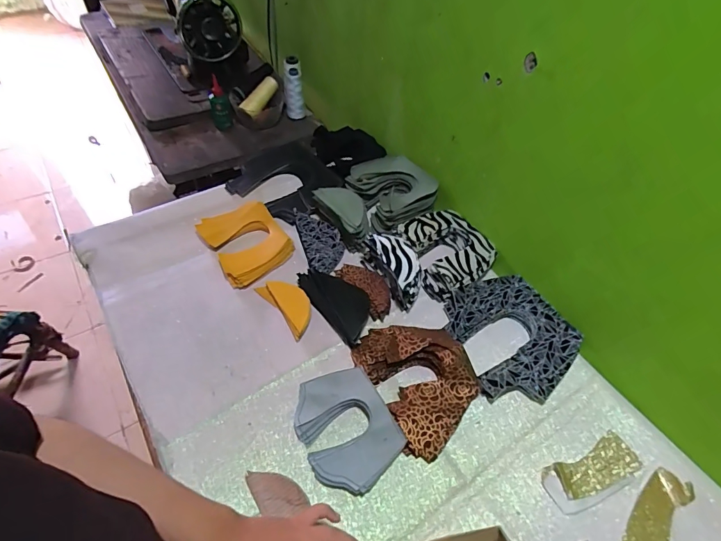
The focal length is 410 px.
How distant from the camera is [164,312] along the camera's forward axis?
2.144ft

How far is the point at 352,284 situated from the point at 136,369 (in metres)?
0.345

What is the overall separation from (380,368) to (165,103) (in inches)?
36.07

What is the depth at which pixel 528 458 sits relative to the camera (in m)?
0.550

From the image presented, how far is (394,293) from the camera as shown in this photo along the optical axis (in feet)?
2.257

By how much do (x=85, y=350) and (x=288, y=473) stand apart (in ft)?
4.106

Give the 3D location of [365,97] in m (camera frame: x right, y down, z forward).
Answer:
(0.016, -0.540, 1.276)

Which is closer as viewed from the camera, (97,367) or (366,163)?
(366,163)

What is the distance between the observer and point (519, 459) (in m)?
0.548

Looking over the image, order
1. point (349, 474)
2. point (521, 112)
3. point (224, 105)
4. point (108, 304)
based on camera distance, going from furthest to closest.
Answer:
point (224, 105), point (108, 304), point (521, 112), point (349, 474)

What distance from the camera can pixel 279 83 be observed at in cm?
102.9

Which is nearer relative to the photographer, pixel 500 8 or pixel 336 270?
pixel 500 8

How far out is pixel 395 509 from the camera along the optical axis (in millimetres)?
500

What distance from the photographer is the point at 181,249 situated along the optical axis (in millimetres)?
730

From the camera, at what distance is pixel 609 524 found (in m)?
0.500

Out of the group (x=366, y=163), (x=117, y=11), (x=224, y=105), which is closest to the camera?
(x=366, y=163)

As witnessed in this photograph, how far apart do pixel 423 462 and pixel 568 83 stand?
529mm

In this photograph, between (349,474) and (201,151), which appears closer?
(349,474)

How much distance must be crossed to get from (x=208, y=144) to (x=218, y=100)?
0.100 m

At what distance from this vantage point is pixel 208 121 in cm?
96.0

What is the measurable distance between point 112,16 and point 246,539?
1.623m

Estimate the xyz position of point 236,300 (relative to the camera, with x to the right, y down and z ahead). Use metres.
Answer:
(-0.207, 0.050, 0.684)

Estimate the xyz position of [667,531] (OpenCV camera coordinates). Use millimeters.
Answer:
(378, 321, 498)
